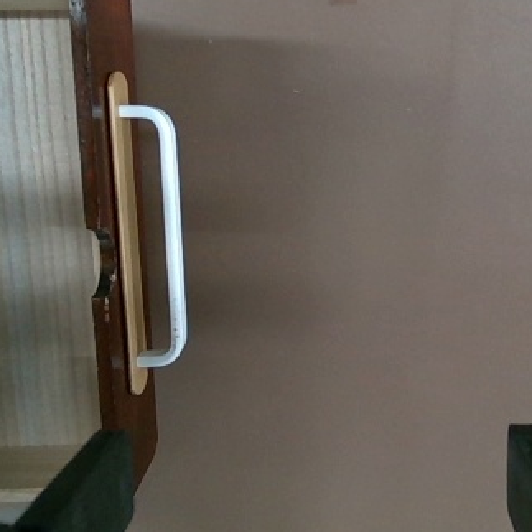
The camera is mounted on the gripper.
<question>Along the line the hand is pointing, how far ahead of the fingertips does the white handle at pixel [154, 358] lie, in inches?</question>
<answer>9.8 in</answer>
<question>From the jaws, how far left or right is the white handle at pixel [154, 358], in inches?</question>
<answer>4.9 in to the left</answer>
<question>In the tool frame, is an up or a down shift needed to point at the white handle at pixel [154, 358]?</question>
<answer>down</answer>
